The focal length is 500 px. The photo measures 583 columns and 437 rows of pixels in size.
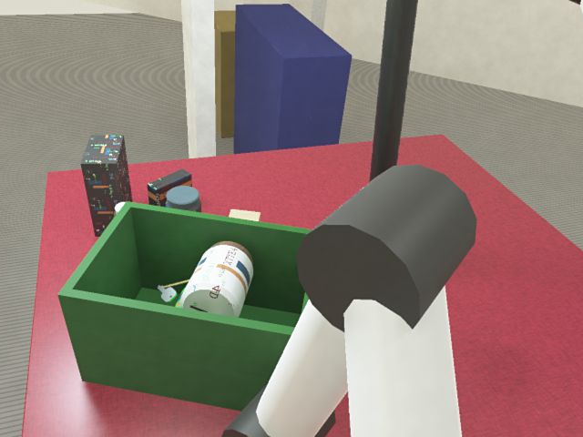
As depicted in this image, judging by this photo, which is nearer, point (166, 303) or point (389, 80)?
point (389, 80)

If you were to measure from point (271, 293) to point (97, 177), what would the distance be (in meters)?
0.365

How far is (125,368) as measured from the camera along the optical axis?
2.125ft

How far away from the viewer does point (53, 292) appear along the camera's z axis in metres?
0.807

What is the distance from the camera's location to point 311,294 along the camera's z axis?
330 mm

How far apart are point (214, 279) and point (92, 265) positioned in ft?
0.523

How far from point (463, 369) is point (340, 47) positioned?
1.382m

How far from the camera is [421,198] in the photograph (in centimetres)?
31.0

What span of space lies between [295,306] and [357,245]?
20.97 inches

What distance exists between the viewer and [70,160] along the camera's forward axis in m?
2.507

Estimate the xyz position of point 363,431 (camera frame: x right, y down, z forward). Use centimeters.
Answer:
(4.1, 12.3, 28.9)

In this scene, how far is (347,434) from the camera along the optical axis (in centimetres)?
65.3

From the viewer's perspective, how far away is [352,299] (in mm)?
309

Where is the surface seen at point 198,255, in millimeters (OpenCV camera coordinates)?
(-145, 57, 768)

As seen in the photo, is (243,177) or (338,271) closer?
(338,271)

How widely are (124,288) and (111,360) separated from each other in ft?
0.452

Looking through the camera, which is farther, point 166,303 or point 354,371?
point 166,303

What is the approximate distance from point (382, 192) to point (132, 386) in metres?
0.511

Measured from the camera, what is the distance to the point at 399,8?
699 millimetres

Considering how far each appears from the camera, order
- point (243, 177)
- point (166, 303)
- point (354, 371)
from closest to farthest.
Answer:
point (354, 371) < point (166, 303) < point (243, 177)

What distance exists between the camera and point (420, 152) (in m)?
1.302

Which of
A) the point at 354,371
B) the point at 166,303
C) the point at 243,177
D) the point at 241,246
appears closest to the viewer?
the point at 354,371

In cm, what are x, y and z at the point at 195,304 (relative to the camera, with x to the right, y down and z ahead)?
(-12.4, 11.1, 63.6)
